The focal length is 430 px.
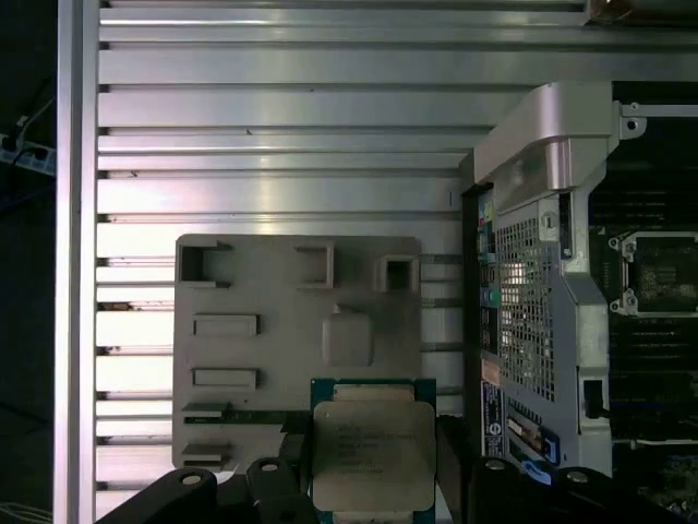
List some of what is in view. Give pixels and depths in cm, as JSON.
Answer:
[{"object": "socket", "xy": [654, 273], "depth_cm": 37.5}, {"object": "grey fixture plate", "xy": [273, 360], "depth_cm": 38.0}, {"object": "cpu", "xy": [373, 442], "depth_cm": 15.0}]

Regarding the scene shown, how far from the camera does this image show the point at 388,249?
1.266 ft

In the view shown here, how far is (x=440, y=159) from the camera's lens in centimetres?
39.5

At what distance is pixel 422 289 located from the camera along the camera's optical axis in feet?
1.286

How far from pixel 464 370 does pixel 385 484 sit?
0.808ft

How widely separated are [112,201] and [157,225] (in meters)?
0.047

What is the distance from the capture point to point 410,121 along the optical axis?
15.53 inches

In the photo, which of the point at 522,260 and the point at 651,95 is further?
the point at 522,260

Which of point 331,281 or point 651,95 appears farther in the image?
point 331,281

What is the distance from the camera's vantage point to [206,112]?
0.392m

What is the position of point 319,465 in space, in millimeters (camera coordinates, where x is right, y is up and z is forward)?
(-10, -69, 150)

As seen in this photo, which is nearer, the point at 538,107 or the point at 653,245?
the point at 538,107

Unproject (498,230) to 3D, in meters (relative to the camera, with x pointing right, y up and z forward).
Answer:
(0.116, 0.029, 0.330)

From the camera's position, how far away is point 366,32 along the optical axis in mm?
398

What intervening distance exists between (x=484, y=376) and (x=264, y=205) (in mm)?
242

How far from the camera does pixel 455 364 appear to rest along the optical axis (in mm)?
389

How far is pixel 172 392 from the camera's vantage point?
377 millimetres

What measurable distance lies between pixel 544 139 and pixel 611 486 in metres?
0.185
